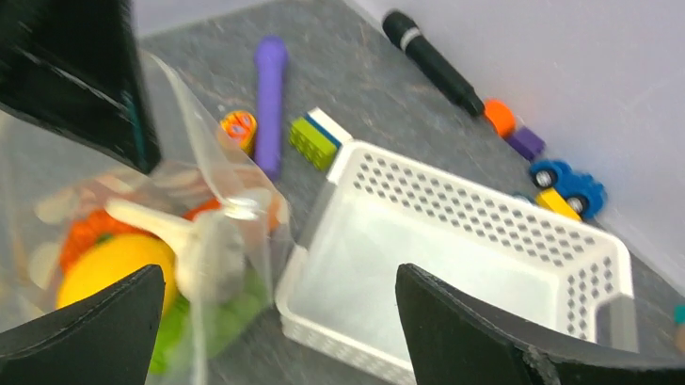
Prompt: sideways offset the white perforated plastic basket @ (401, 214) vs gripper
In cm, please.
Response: Close to 13.9 centimetres right.

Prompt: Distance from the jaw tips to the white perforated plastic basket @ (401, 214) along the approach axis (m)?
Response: About 0.230 metres.

